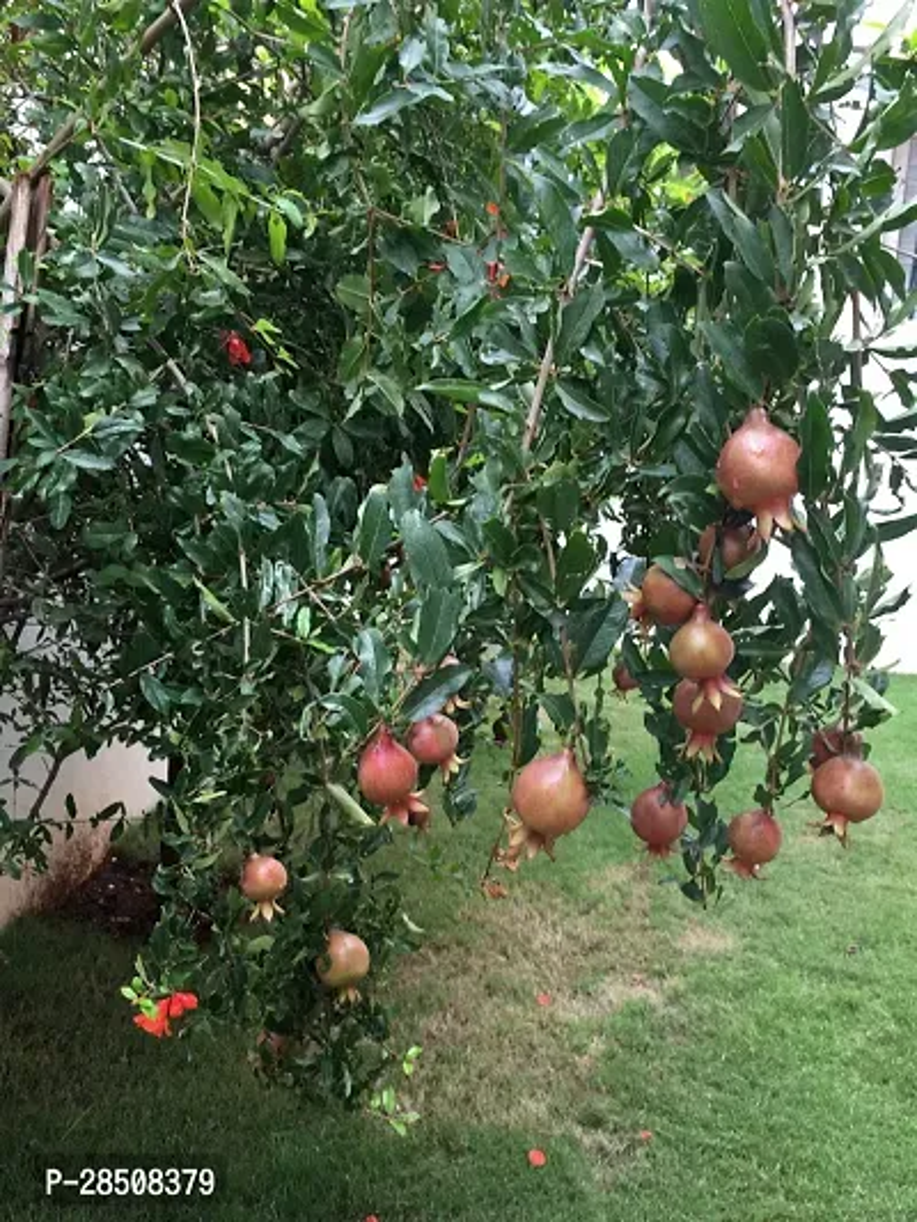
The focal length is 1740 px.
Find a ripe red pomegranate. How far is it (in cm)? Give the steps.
Location: (759, 471)
Edge pixels: (753, 409), (769, 537)
Size in the image = √((769 - 753)² + (537 - 409)²) = 129 px
True size ≈ 9.0 cm
Distance = focal length × true size / size in the image = 1740 × 9.0 / 129 = 121.4 cm
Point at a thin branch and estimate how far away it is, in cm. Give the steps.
Location: (551, 345)
Edge pixels: (523, 448), (599, 191)
Size in the image = √((599 - 523)² + (448 - 191)²) = 268 px
True size ≈ 21.6 cm
Distance = focal length × true size / size in the image = 1740 × 21.6 / 268 = 140.2 cm
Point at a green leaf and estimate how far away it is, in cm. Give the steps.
Location: (794, 131)
Edge pixels: (792, 79), (794, 177)
Size in the image = √((794 - 792)² + (177 - 79)²) = 98 px
True size ≈ 6.9 cm
Distance = focal length × true size / size in the image = 1740 × 6.9 / 98 = 122.5 cm
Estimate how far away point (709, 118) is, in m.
1.406
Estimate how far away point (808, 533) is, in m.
1.275
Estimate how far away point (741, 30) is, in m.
1.225
